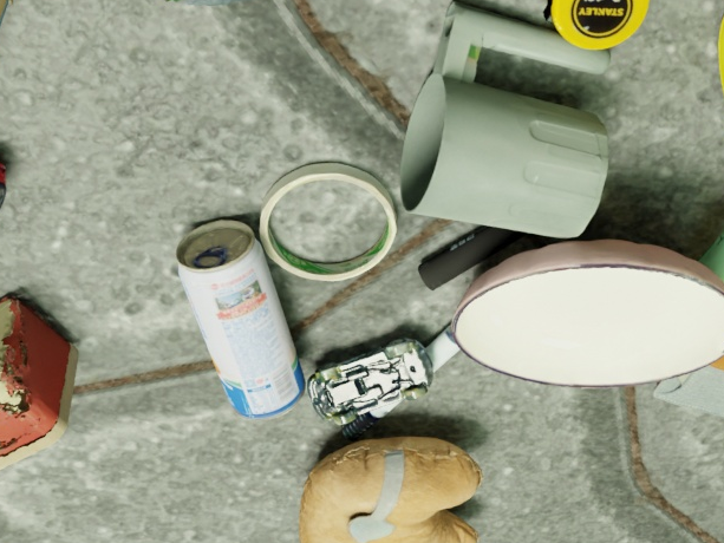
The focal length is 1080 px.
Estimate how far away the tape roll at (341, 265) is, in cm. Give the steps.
Edges: (258, 223), (397, 223)
True size across the line of sight ≈ 8.9 cm
Apparent size = 397 − 258 = 139 px
Depth = focal length × true size / apparent size = 1080 × 8.9 / 139 = 69.2 cm
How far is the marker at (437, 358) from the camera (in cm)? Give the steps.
Edges: (349, 439), (453, 337)
True size across the line of sight ≈ 10.6 cm
Apparent size = √((453 − 349)² + (439 − 337)²) = 146 px
Depth = focal length × true size / apparent size = 1080 × 10.6 / 146 = 78.4 cm
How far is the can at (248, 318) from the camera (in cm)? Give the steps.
Edges: (207, 221), (272, 416)
True size across the line of sight ≈ 13.3 cm
Apparent size = √((272 − 207)² + (416 − 221)²) = 206 px
Depth = focal length × true size / apparent size = 1080 × 13.3 / 206 = 69.7 cm
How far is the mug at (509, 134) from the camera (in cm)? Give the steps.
Edges: (546, 26), (484, 226)
True size across the line of sight ≈ 12.3 cm
Apparent size = √((546 − 484)² + (226 − 26)²) = 209 px
Depth = focal length × true size / apparent size = 1080 × 12.3 / 209 = 63.6 cm
